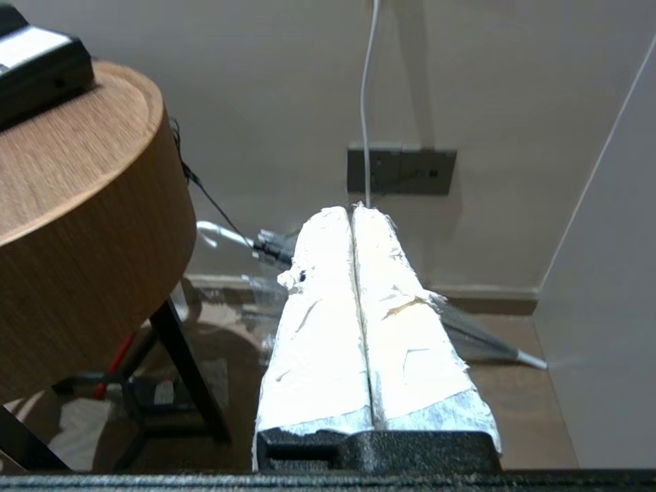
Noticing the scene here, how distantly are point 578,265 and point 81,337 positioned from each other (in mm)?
745

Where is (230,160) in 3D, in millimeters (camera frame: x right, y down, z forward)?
(-167, -145, 742)

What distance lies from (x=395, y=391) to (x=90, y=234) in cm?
33.4

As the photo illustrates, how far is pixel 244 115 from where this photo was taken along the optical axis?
68.1 cm

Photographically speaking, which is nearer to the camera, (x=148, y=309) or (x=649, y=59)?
(x=148, y=309)

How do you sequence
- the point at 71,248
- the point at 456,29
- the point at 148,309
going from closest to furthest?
the point at 71,248
the point at 148,309
the point at 456,29

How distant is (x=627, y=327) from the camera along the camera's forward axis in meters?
0.614

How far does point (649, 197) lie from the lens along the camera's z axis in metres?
0.572

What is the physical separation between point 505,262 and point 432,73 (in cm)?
42.5

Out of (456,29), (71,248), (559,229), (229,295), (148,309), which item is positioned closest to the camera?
(71,248)

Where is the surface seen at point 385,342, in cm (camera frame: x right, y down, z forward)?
(1.0, 1.7, 7.9)

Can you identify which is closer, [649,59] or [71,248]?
[71,248]

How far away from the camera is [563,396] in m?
0.809

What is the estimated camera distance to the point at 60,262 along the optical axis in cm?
32.6

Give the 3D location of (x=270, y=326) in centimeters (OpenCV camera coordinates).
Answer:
(-12.2, 16.9, 90.7)

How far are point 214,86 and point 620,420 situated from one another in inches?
30.00

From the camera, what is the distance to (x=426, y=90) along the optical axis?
0.635 metres

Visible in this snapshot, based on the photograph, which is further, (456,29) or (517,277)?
(517,277)

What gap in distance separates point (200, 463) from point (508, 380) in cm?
59.4

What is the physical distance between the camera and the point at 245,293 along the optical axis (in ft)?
3.249

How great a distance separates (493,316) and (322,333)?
3.153 feet

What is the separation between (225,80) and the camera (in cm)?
64.3

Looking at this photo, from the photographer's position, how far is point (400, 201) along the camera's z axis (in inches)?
30.85
